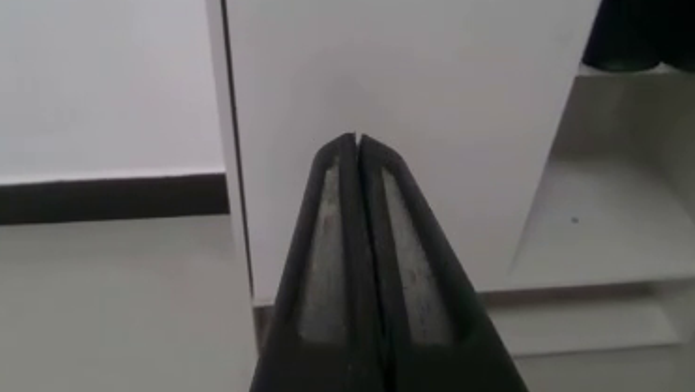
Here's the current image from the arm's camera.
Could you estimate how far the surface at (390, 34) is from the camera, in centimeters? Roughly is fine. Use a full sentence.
From where the picture was taken, the surface at (390, 34) is about 37 centimeters away.

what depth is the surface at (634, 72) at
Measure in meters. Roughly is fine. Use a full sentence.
Measured from the camera, the surface at (634, 72) is 0.49 meters away.

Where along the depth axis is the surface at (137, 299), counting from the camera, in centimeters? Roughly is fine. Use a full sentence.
Seen from the camera, the surface at (137, 299) lies at a depth of 70 centimeters.

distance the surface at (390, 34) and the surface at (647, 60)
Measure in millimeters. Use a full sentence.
A straight line from the surface at (390, 34) to the surface at (647, 60) would be 242 millimeters long.

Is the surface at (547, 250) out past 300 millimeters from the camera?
yes

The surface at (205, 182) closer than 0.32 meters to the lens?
no

